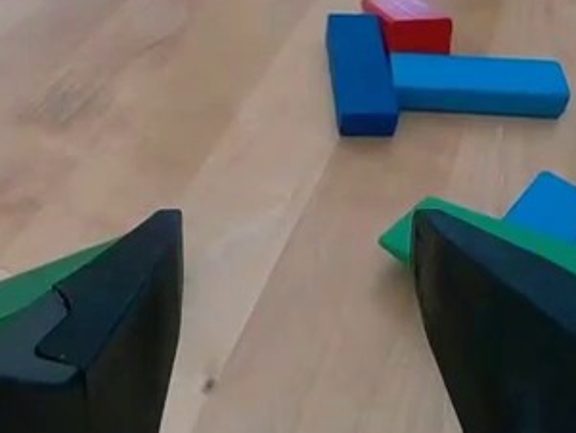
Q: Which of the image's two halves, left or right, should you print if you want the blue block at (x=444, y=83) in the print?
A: Right.
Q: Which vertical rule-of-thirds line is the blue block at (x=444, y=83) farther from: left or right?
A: Left.
